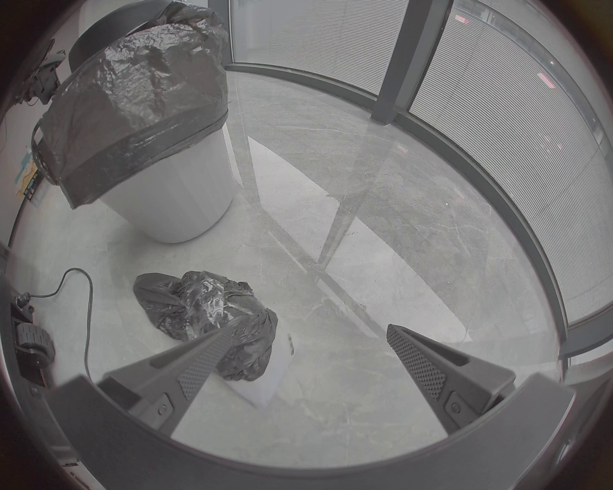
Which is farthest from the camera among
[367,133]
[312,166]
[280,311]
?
[367,133]

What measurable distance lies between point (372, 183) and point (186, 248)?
0.373 m

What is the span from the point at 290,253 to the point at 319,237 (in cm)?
5.0

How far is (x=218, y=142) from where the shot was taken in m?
0.178

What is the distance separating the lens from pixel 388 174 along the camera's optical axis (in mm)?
352

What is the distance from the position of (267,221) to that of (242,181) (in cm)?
10.8

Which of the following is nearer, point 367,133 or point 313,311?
point 313,311

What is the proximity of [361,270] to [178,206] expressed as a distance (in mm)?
280

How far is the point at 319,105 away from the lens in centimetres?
46.4

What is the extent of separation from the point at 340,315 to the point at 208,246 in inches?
8.98

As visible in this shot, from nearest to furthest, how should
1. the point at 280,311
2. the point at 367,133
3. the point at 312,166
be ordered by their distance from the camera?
the point at 280,311, the point at 312,166, the point at 367,133

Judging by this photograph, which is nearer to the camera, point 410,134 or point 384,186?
point 384,186

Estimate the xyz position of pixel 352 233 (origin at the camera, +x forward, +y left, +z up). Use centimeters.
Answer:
(25.8, -7.5, 2.0)

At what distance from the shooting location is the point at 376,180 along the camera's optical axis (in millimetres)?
335

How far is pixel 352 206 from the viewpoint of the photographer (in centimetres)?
28.9

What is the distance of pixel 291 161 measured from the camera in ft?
1.051

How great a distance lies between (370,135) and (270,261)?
17.14 inches

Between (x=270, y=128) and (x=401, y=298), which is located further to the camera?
(x=270, y=128)

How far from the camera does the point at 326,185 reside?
0.312 meters

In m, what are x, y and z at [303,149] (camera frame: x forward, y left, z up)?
(0.332, 0.006, 0.209)

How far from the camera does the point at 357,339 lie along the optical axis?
0.765 feet

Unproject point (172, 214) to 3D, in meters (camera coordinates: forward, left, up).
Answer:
(0.196, 0.191, 0.045)

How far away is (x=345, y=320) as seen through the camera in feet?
0.780
